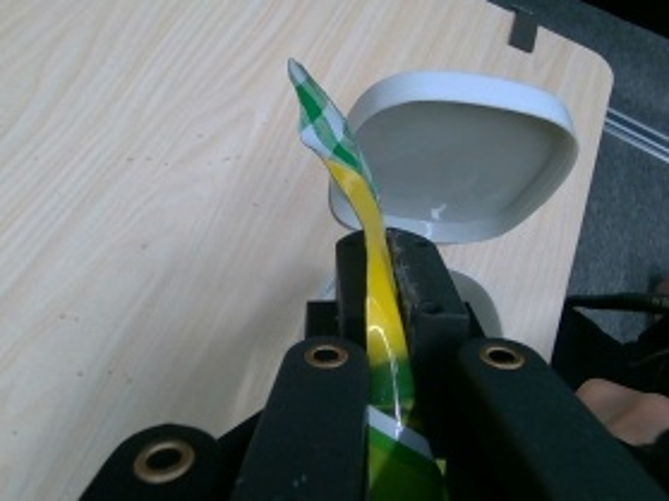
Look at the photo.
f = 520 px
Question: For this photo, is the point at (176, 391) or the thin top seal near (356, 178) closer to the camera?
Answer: the thin top seal near (356, 178)

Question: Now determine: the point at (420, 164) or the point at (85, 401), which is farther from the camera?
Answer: the point at (85, 401)

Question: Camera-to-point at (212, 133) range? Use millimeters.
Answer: 334 mm

